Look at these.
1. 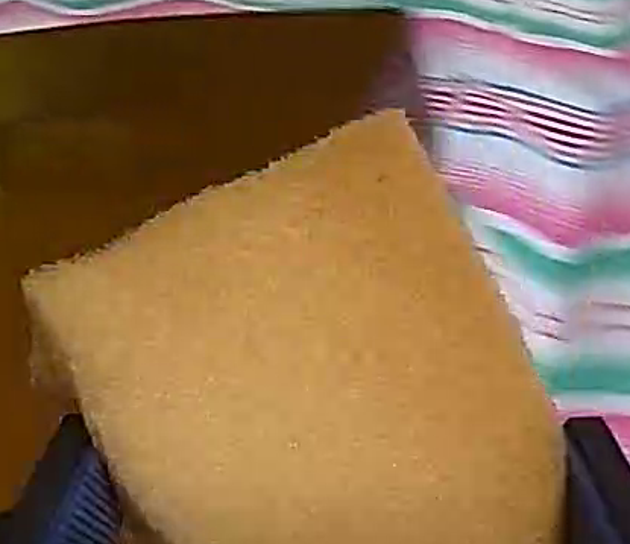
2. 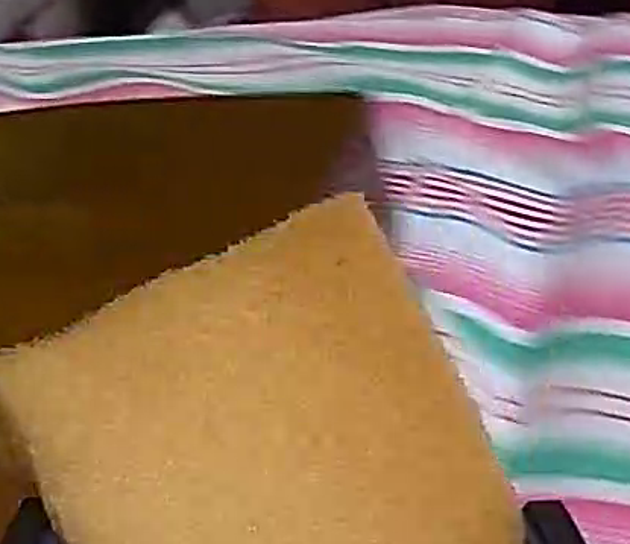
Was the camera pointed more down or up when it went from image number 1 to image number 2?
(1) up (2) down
1
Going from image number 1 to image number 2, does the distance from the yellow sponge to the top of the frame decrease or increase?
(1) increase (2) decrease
1
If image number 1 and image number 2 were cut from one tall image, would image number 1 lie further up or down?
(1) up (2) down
2
